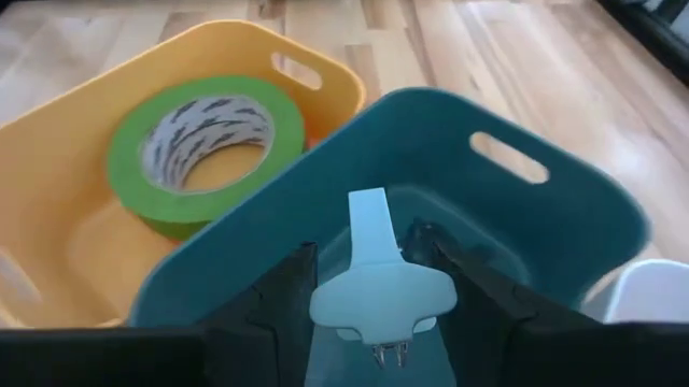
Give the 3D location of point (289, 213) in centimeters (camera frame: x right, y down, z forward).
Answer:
(-2.7, 0.9, 18.1)

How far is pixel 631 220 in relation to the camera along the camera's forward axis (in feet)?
0.51

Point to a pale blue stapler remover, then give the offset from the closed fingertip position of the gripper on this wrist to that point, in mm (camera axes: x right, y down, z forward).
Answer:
(376,282), offset (-2, 3, -22)

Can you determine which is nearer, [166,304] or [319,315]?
[319,315]

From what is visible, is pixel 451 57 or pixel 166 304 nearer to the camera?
pixel 166 304

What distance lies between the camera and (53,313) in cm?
15.5

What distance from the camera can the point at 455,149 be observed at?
21.8 cm

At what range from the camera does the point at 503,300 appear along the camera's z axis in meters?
0.07

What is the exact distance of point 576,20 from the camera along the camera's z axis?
0.41 metres

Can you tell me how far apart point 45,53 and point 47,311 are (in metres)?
0.35

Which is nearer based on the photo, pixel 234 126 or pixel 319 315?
pixel 319 315

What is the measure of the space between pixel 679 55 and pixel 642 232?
12.73 inches

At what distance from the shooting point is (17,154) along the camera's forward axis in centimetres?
19.3

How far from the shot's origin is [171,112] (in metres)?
0.23

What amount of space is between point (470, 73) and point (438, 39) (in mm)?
66

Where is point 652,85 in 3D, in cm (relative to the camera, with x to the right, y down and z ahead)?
(30.5, -10.8, 33.6)

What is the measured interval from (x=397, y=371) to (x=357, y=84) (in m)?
0.16

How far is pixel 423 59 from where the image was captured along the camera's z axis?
358 millimetres
